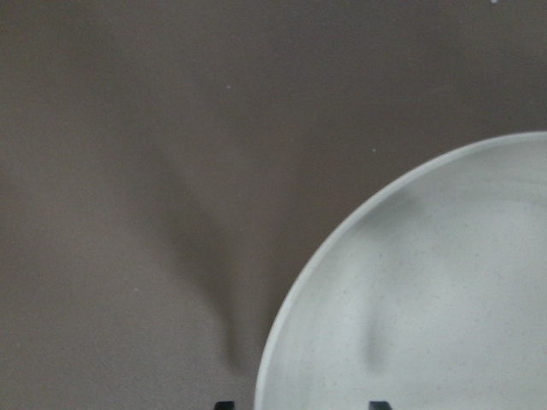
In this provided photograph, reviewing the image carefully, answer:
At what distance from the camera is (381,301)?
0.531 feet

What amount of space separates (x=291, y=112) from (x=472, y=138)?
7.5cm

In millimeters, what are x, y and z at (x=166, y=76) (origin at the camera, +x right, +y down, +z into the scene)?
(-39, -48, 144)

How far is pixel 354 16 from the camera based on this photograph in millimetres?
148

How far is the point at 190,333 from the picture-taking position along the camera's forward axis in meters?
0.16

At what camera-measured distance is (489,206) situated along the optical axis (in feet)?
0.53

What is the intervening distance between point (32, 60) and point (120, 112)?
0.03 meters

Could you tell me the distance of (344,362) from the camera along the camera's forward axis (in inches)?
6.49

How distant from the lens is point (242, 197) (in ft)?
0.51

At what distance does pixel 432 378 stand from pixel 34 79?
195 mm

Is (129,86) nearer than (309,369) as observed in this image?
Yes

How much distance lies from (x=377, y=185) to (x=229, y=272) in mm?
69

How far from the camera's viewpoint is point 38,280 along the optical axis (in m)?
0.15

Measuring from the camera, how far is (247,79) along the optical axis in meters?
0.15

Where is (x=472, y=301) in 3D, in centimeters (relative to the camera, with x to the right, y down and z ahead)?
(8.3, 4.0, 16.6)

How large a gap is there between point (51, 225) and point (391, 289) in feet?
0.44

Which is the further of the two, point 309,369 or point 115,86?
point 309,369

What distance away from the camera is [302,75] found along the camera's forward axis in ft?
0.49

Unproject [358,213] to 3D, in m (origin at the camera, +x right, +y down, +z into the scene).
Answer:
(0.033, 0.003, 0.157)

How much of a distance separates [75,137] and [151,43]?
0.144 feet

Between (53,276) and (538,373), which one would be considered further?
(538,373)
